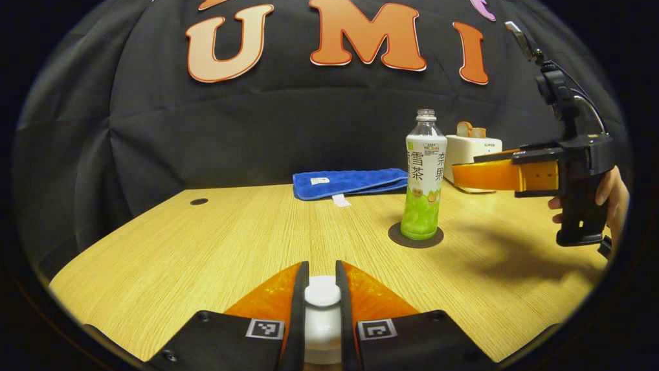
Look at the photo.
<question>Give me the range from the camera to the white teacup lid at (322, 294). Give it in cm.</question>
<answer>10.6 centimeters</answer>
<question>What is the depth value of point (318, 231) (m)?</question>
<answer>0.386 meters</answer>
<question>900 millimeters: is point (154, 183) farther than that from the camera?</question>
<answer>no</answer>
